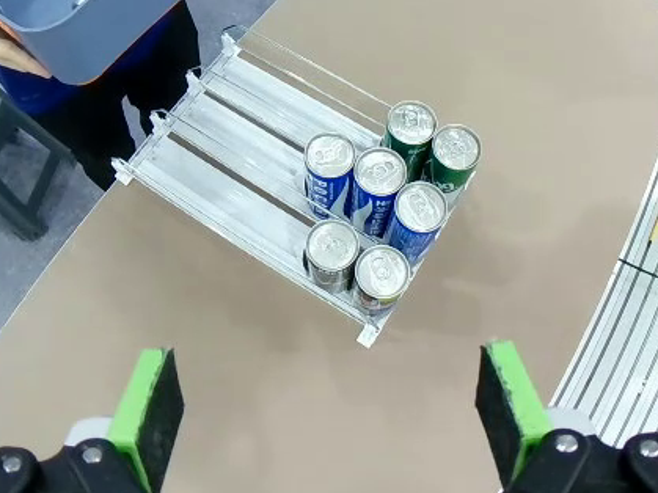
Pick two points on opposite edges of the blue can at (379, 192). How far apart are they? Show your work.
Real size ≈ 4.1 cm
Opposite edges: (354, 186), (395, 196)
Apparent size = √((395 − 354)² + (196 − 186)²) = 42 px
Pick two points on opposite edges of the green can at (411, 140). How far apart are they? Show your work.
Real size ≈ 4.6 cm
Opposite edges: (386, 133), (430, 146)
Apparent size = √((430 − 386)² + (146 − 133)²) = 46 px
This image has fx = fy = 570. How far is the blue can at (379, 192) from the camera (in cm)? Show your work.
Distance = focal length × real size ÷ apparent size = 570 × 4.1 ÷ 42 = 55.6 cm
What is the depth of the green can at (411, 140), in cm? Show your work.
Distance = focal length × real size ÷ apparent size = 570 × 4.6 ÷ 46 = 57.0 cm
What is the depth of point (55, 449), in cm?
56.0
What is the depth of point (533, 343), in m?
0.622
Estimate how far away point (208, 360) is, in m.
0.611
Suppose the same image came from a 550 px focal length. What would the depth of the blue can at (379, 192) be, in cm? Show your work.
Distance = focal length × real size ÷ apparent size = 550 × 4.1 ÷ 42 = 53.7 cm
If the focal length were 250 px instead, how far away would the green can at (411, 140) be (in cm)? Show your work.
Distance = focal length × real size ÷ apparent size = 250 × 4.6 ÷ 46 = 25.0 cm
